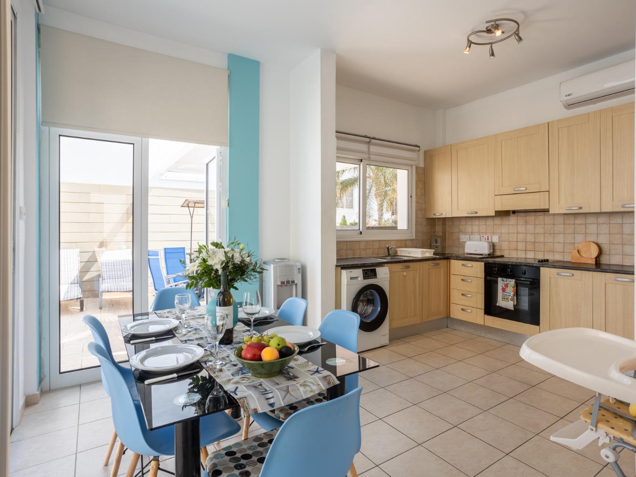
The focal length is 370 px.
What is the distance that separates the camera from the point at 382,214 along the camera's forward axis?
488cm

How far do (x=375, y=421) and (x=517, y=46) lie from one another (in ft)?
11.6

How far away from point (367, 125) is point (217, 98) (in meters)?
1.91

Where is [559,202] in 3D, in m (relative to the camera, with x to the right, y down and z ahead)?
(2.54, -0.38, 3.78)

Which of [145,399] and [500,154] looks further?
[500,154]

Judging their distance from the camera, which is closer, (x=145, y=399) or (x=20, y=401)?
(x=145, y=399)

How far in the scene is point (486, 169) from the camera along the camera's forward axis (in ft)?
14.5

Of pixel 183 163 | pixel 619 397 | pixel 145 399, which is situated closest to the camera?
pixel 619 397

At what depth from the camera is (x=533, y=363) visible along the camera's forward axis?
113 cm

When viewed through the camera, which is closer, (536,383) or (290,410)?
(290,410)

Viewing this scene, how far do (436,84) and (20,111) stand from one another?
159 inches

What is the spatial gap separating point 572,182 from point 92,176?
4538mm

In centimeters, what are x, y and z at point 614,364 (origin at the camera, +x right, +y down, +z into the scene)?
(88, 37, 106)

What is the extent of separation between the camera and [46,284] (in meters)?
2.98

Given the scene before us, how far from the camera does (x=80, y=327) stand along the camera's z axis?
3.17 meters

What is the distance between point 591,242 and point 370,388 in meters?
2.79

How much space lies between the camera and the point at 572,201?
367 centimetres

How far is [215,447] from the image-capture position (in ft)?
7.32

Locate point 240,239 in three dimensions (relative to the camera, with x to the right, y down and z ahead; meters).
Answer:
(-0.78, 0.01, 3.73)

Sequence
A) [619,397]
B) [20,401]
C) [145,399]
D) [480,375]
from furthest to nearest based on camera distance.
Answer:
[480,375] > [20,401] > [145,399] > [619,397]

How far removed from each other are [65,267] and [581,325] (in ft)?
15.0

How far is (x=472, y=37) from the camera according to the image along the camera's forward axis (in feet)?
10.7

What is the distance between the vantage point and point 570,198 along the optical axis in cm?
369
